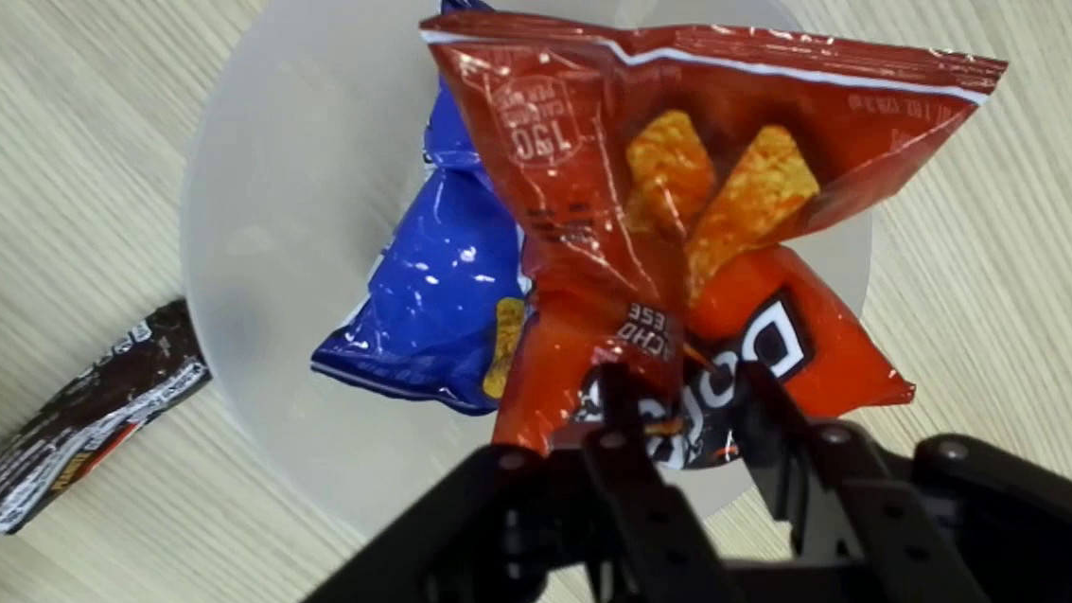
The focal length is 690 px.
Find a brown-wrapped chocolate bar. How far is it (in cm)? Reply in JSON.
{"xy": [149, 372], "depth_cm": 26.9}
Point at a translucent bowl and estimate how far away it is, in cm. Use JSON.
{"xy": [304, 167], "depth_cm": 22.6}
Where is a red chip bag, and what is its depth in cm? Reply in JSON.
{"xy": [682, 143], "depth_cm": 15.6}
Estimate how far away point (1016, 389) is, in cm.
33.9
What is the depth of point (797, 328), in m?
0.167
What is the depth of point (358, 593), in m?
0.090
